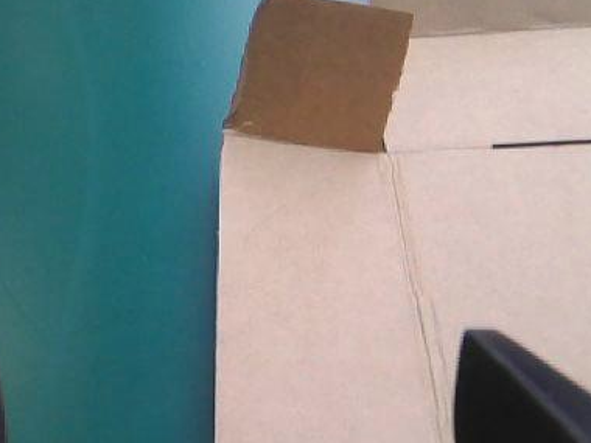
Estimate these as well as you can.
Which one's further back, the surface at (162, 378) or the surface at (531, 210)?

the surface at (531, 210)

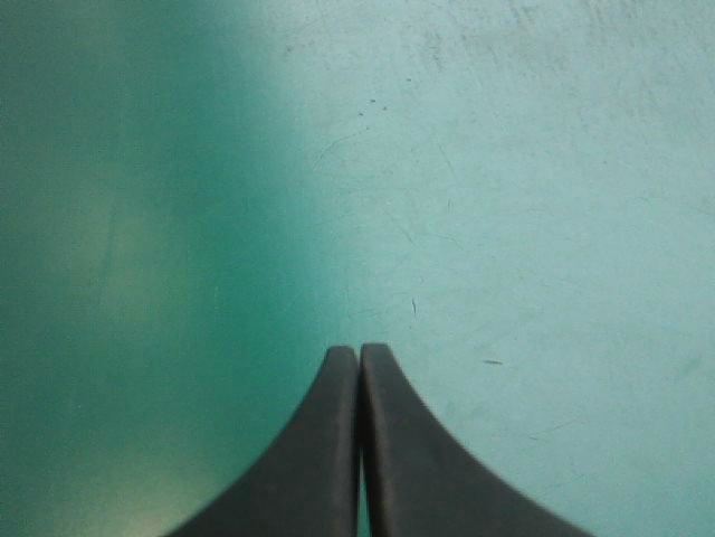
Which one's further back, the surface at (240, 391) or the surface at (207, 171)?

the surface at (207, 171)

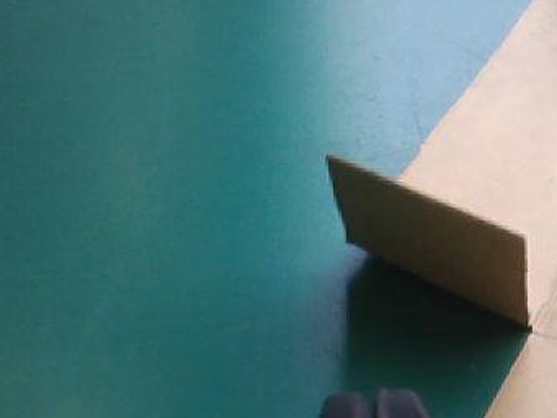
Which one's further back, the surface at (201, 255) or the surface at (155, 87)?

the surface at (155, 87)

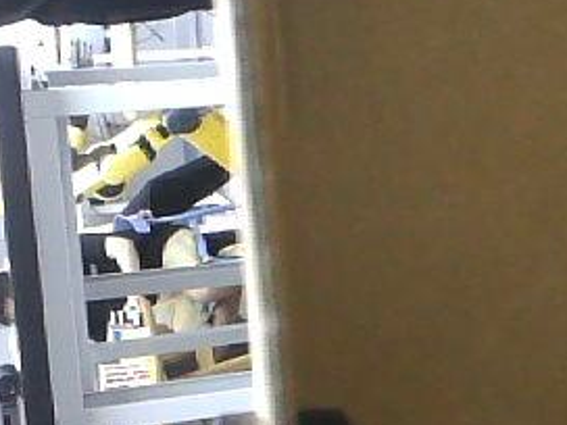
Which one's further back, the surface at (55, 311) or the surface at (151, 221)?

the surface at (151, 221)

